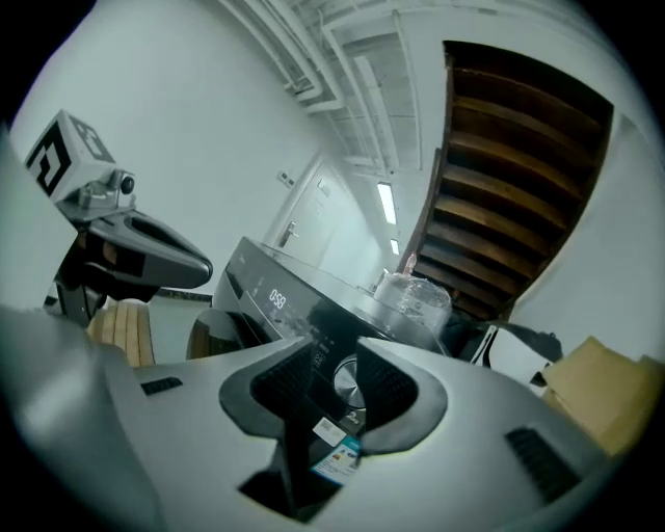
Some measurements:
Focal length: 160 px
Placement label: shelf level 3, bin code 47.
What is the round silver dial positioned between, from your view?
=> The round silver dial is between the two dark-tipped jaws of your gripper.
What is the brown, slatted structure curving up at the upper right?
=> It is the underside of a wooden staircase.
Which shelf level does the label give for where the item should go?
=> The label gives shelf level 3.
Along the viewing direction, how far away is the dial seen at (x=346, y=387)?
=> That's 15.0 cm.
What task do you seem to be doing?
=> You seem to be reaching for the control knob on a dark appliance, perhaps to turn it.
